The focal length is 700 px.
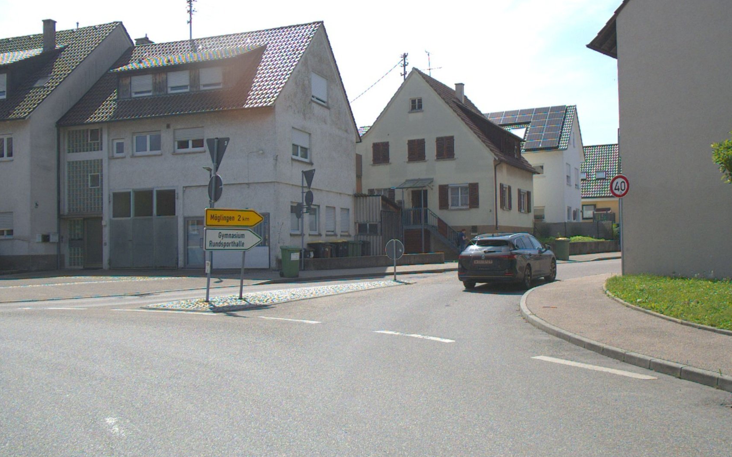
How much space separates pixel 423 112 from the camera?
3993cm

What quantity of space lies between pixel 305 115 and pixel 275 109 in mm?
2919

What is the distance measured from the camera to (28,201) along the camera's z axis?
29.3 meters

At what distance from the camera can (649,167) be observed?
18.9m

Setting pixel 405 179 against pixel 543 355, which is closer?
pixel 543 355

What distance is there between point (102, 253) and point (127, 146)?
19.5 feet

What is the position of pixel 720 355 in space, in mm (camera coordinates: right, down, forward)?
(4149, 1420, 8181)

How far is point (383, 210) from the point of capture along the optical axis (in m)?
36.1

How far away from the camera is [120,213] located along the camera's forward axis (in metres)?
30.9

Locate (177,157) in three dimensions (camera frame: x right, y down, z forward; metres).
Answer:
(-7.97, -2.87, 29.26)

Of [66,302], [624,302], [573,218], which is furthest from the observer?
[573,218]

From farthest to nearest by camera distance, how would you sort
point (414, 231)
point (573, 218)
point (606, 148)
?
point (606, 148) > point (573, 218) > point (414, 231)

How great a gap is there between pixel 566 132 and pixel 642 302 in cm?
3798

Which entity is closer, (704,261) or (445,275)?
(704,261)

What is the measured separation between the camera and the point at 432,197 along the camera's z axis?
130 feet

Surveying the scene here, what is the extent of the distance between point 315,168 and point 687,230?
1713 cm

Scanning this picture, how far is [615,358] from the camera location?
29.3 ft

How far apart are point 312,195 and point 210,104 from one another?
6.01 metres

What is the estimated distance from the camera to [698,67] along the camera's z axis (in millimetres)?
17973

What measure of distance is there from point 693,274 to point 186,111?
20.0m

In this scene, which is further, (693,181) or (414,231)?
(414,231)

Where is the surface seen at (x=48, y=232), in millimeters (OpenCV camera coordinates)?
(-13775, 179, 30056)

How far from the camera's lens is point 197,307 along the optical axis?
1488 cm
